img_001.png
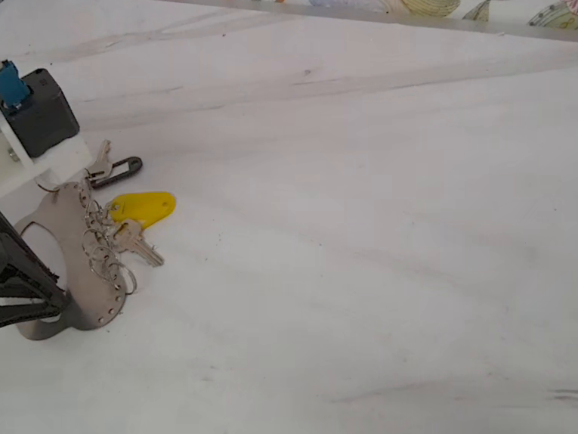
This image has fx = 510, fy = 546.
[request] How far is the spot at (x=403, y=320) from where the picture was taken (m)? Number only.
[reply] 0.292
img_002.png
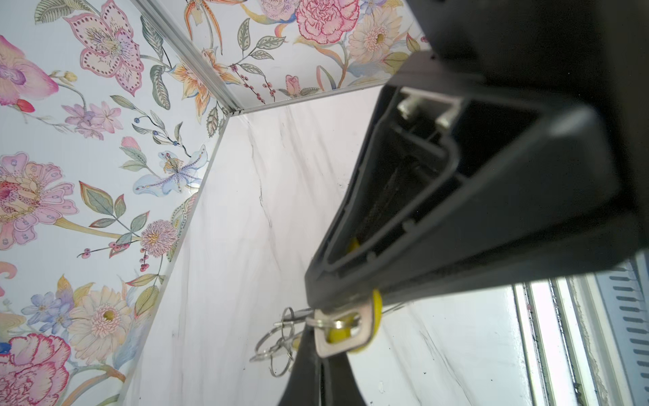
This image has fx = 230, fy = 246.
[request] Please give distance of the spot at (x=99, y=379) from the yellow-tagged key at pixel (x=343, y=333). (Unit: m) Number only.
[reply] 0.714
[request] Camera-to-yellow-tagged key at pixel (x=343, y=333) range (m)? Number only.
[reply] 0.071
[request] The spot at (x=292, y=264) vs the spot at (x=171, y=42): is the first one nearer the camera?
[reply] yes
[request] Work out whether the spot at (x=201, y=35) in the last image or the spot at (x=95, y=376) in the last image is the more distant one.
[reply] spot at (x=201, y=35) in the last image
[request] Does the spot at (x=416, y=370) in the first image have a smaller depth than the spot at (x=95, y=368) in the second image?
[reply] yes
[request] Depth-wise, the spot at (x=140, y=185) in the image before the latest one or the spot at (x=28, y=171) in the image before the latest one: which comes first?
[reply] spot at (x=28, y=171) in the image before the latest one
